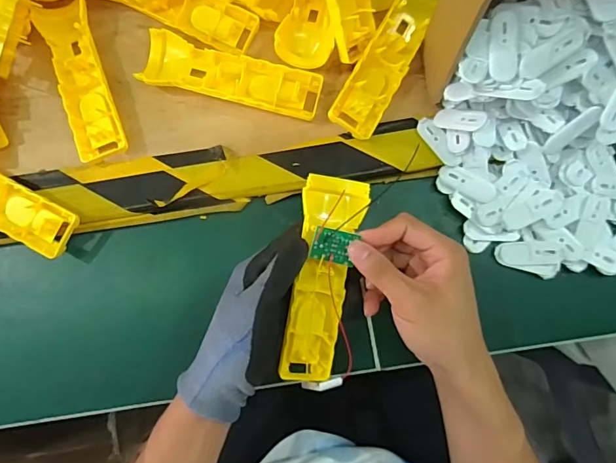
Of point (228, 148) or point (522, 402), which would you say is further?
point (522, 402)

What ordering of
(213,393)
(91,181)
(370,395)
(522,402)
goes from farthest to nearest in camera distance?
(522,402) → (370,395) → (91,181) → (213,393)

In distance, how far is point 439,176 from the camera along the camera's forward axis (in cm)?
39.2

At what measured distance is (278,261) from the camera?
314mm

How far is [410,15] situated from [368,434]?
0.43 m

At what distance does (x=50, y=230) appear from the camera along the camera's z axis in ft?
1.16

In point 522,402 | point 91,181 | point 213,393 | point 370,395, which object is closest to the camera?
point 213,393

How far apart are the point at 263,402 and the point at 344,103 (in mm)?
337

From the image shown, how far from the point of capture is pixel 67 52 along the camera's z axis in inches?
14.77

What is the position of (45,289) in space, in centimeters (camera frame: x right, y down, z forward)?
(-23.7, 5.2, 37.1)

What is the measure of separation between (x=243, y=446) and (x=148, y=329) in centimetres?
19.1

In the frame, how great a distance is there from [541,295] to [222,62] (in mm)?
345

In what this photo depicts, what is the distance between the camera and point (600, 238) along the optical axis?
1.268 feet

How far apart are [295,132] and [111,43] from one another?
19.9 cm

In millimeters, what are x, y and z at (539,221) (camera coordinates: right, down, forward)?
(194, -10, 380)

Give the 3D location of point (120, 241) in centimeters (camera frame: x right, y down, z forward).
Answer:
(-17.2, 0.9, 38.1)

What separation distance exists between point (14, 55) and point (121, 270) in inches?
8.68

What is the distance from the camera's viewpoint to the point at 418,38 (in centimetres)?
38.6

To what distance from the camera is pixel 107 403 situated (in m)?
0.36

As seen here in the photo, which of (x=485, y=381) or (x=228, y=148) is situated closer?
(x=485, y=381)

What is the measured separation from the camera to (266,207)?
0.39 metres

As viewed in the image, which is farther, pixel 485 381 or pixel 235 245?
pixel 235 245

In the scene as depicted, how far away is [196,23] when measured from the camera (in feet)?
1.26
